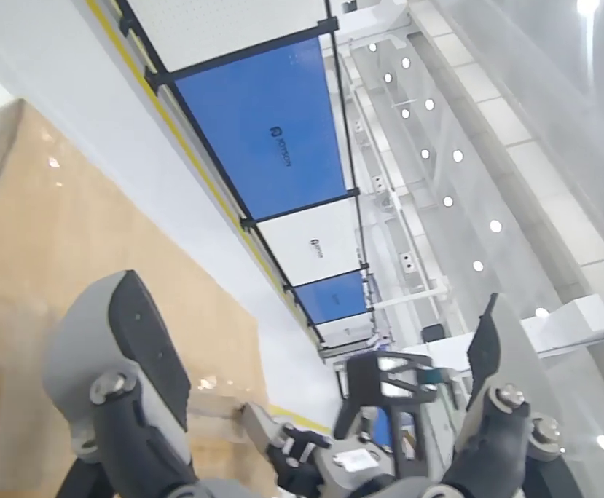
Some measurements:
<question>Give the depth of the spot at column 232, row 121 relative to the camera.</question>
<answer>2.48 metres</answer>
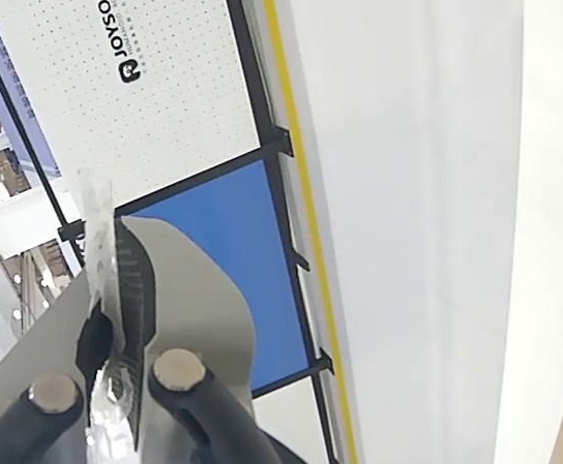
<question>Give the depth of the spot at column 261, row 60 relative to the camera.</question>
<answer>2.34 metres</answer>
